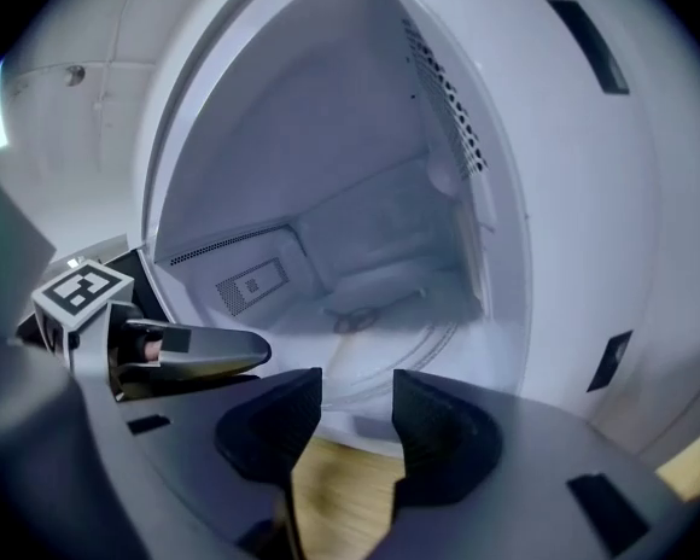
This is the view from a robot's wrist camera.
- distance from camera to pixel (235, 274) in mm? Digits only.
= 267
- Compute the depth of pixel (225, 233) in camera coordinates. (in mm) Digits only.
= 231
- Depth to pixel (205, 238), please. (in mm) Digits only.
= 205
- pixel (357, 438) or pixel (314, 210) nearer to camera
= pixel (357, 438)
- How far does pixel (286, 342) lie from the point of view of this shot in mm? Digits only.
= 241
- How far away from the viewer does pixel (427, 367) sit in mm? Digits only.
= 116
